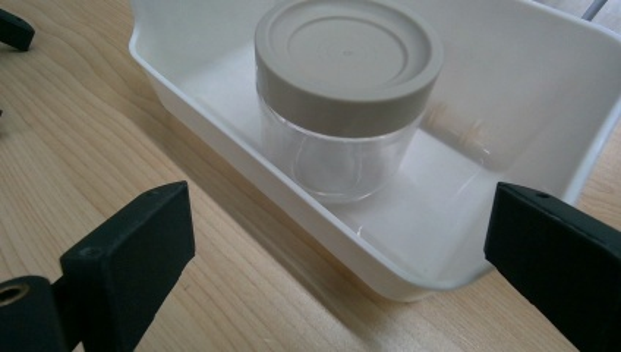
Between the spot at [406, 79] and the spot at [255, 192], which is at greater depth?

spot at [255, 192]

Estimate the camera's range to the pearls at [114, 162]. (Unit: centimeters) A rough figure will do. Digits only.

no pearls in view

closer to camera: the spot at [213, 320] or the spot at [131, 213]?

spot at [131, 213]

What depth would a depth sensor at the camera report for the beige lid? (Unit: centimeters) A rough figure will do. Digits only.

14

At which pixel can you see a white tray, and how far away, in centimeters?

[220, 125], 16cm

